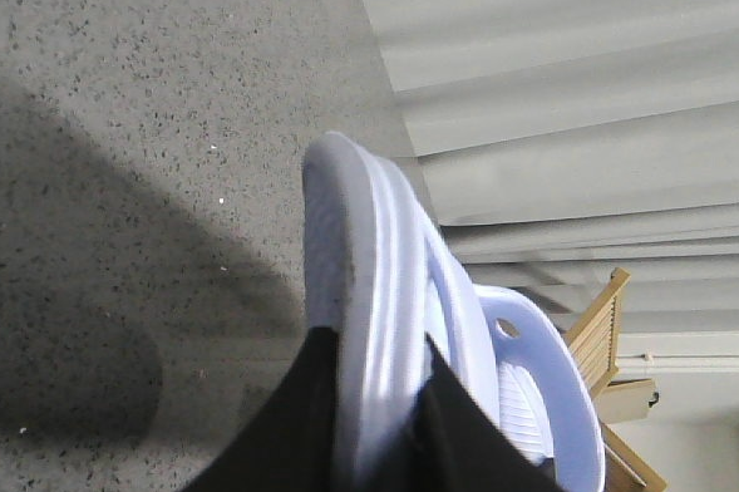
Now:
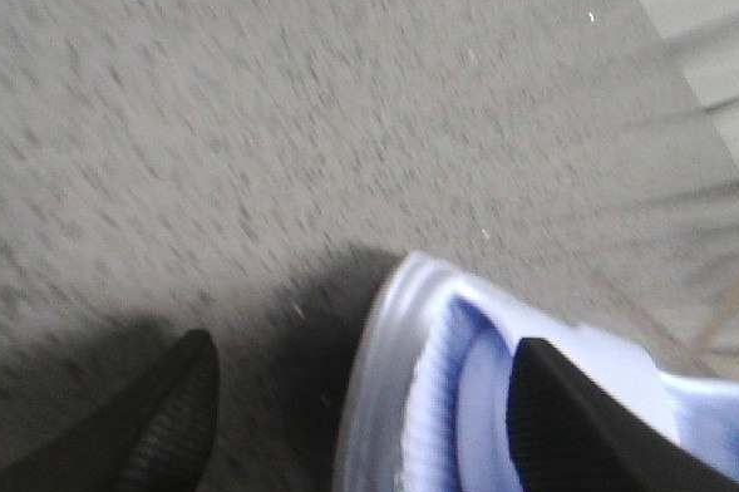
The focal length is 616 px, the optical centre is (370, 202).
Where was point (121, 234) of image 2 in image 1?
out of view
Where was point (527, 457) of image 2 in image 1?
on the gripper
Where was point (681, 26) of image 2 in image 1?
[408, 83]
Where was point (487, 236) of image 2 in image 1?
[217, 157]
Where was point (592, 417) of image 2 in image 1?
on the gripper
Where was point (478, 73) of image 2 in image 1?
[234, 35]
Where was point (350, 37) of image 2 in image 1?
out of view
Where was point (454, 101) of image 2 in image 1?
[210, 45]
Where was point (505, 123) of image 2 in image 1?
[249, 82]
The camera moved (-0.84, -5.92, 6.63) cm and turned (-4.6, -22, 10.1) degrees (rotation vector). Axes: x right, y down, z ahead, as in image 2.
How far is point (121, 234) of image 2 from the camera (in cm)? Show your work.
Same point in image 1: out of view, so can't triangulate
Depth by eye ~ 13.4 cm
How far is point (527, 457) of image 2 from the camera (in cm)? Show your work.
Same point in image 1: it moves with the camera, so can't triangulate
Depth by eye ~ 10.5 cm
